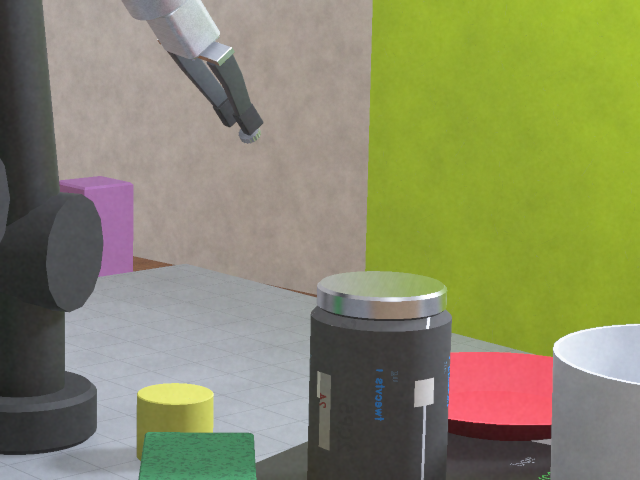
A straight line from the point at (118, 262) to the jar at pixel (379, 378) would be 7 feet long.
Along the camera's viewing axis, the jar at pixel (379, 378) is 4 feet out.
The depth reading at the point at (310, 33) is 16 feet.
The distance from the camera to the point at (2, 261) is 4 feet.
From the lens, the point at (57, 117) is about 18 feet away.
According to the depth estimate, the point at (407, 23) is 6 feet from the camera.
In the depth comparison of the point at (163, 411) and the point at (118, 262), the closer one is the point at (163, 411).
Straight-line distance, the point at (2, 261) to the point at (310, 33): 12 feet.
